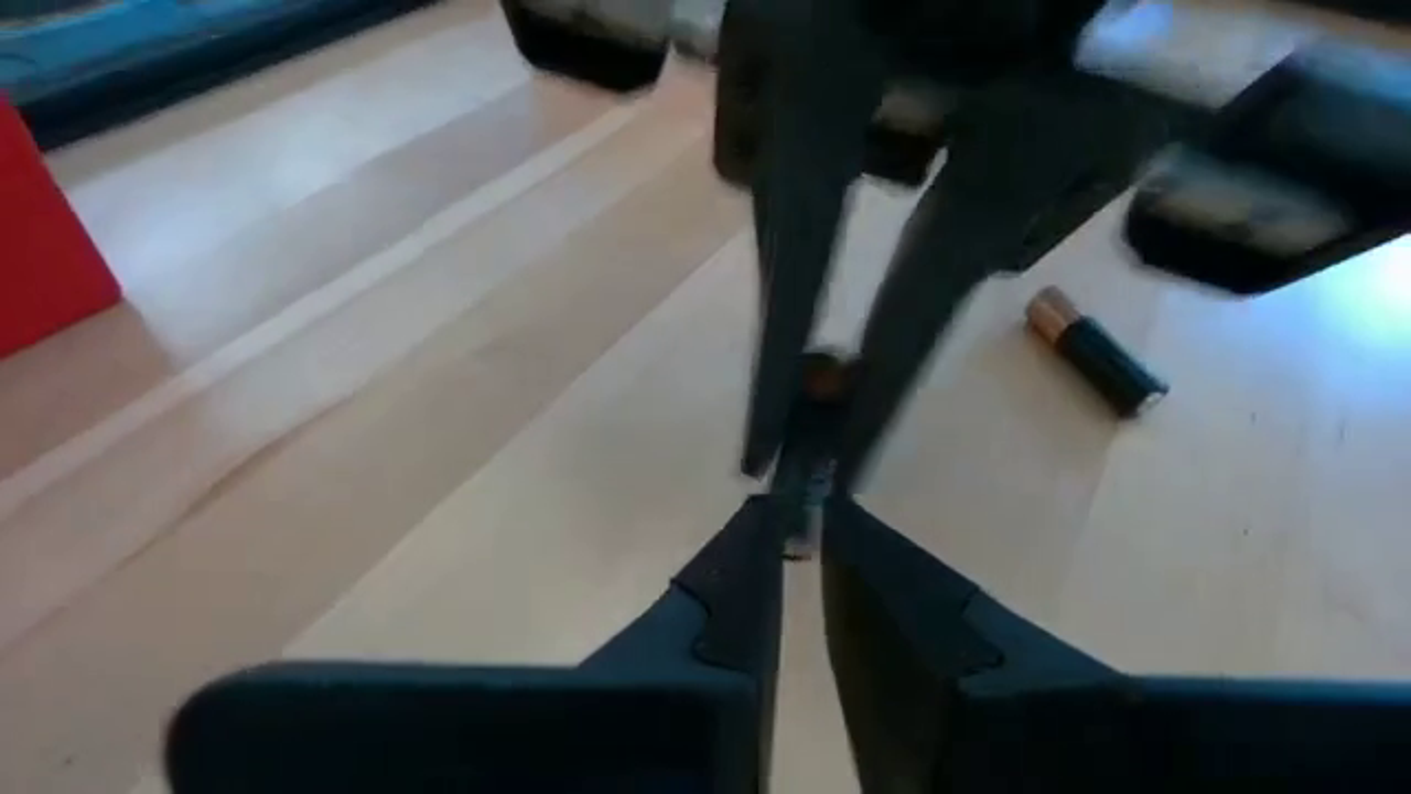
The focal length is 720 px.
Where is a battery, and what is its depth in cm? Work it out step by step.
Position in the image: (1074, 334)
Endpoints: (1030, 300), (1149, 406)
Size in the image = sqrt((1149 - 1030)^2 + (406 - 300)^2) = 159 px
Real size ≈ 4.9 cm
Distance = focal length * real size / size in the image = 720 * 4.9 / 159 = 22.2 cm
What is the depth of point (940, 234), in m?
0.130
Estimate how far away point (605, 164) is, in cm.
29.5
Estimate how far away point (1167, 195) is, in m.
0.146
